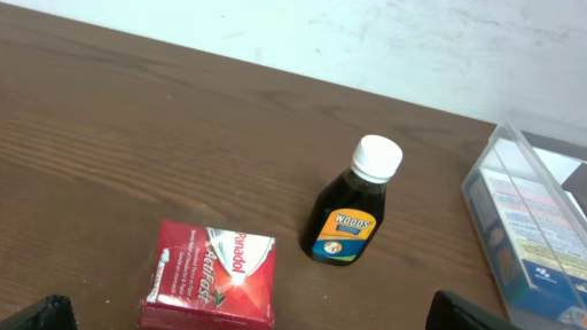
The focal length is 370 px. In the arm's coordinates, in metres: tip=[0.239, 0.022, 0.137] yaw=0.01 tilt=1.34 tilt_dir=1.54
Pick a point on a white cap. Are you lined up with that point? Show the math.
White cap: at (378, 152)
Spot straight below the gripper: below the picture
Gap right in the picture ≈ 0.102 m
Gap up in the picture ≈ 0.154 m
Picture right, in the arm's axes = (cos(yaw), sin(yaw)) = (cos(0.01), sin(0.01)) = (1.000, 0.010)
Picture up, in the arm's axes = (-sin(yaw), cos(yaw)) = (-0.010, 1.000)
Move = gap right × picture right + gap up × picture up = 0.102 × (1.000, 0.010) + 0.154 × (-0.010, 1.000) = (0.100, 0.155) m
New position = tip + move = (0.239, 0.022) + (0.100, 0.155) = (0.339, 0.177) m
Distance to move = √(0.100² + 0.155²) = 0.184 m
Lined up (within 0.02 m)? 0.184 ≥ 0.02, so no
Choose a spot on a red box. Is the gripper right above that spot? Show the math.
Red box: at (208, 300)
Spot straight below the gripper: below the picture
Gap right in the picture ≈ 0.003 m
Gap up in the picture ≈ 0.079 m
Picture right, in the arm's axes = (cos(yaw), sin(yaw)) = (cos(0.01), sin(0.01)) = (1.000, 0.010)
Picture up, in the arm's axes = (-sin(yaw), cos(yaw)) = (-0.010, 1.000)
Move = gap right × picture right + gap up × picture up = 0.003 × (1.000, 0.010) + 0.079 × (-0.010, 1.000) = (0.002, 0.079) m
New position = tip + move = (0.239, 0.022) + (0.002, 0.079) = (0.241, 0.101) m
Distance to move = √(0.002² + 0.079²) = 0.079 m
Lined up (within 0.02 m)? 0.079 ≥ 0.02, so no
